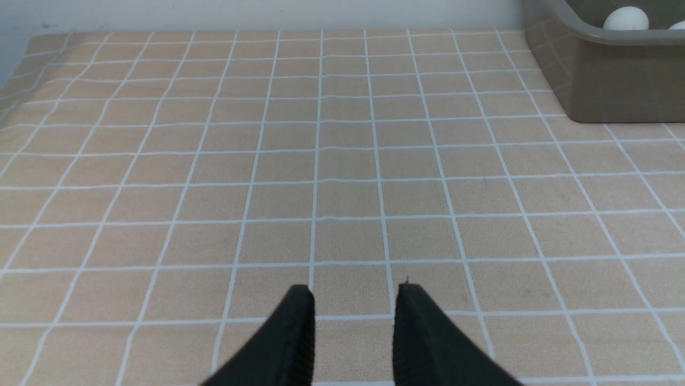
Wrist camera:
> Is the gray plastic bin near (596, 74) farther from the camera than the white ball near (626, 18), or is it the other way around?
white ball
